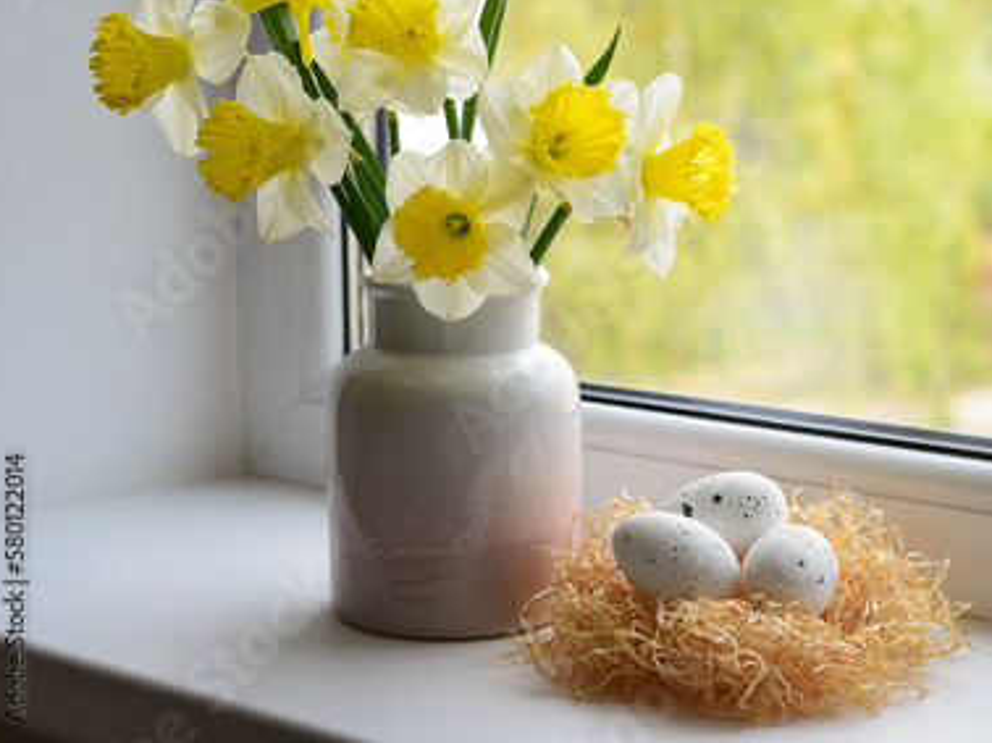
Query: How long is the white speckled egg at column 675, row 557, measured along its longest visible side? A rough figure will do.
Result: About 6 cm, I think.
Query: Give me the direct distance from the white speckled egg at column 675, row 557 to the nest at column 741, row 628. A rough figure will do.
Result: It comes to 4 cm.
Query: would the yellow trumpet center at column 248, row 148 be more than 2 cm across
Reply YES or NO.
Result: YES
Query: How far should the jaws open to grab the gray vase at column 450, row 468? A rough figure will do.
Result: Looks like 11 cm.
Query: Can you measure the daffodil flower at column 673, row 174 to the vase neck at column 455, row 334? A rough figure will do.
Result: approx 12 cm
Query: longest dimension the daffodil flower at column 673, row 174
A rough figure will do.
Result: around 8 cm
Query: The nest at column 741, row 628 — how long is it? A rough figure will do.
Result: I'd say 18 cm.
